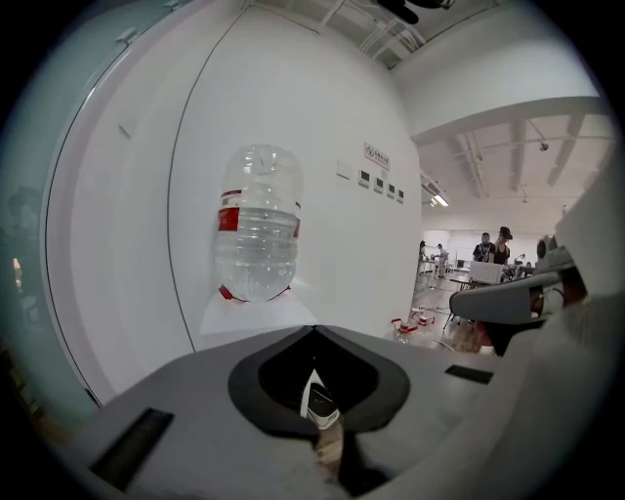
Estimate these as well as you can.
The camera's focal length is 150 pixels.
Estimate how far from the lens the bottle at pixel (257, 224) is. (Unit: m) 0.345
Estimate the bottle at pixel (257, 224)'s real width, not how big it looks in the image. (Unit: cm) 21.8
